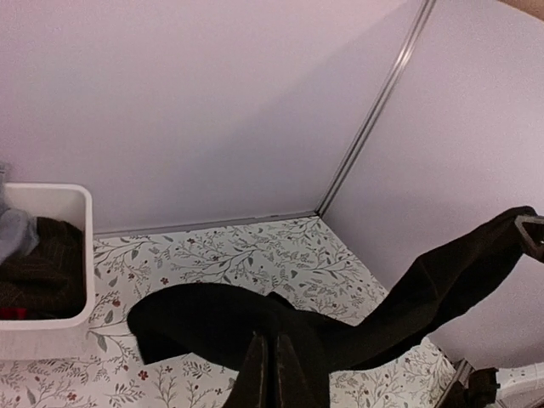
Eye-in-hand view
**From the camera, how far is the surface at 177,223? No need to be exact. Don't use digits.**
Seventy-one centimetres

**From the camera, how far is the surface at 21,242? No need to be exact. Don't use digits.**
Thirty-three centimetres

**From the camera, how far is the surface at 460,155? No need to be exact. Don't use digits.**
Sixty-eight centimetres

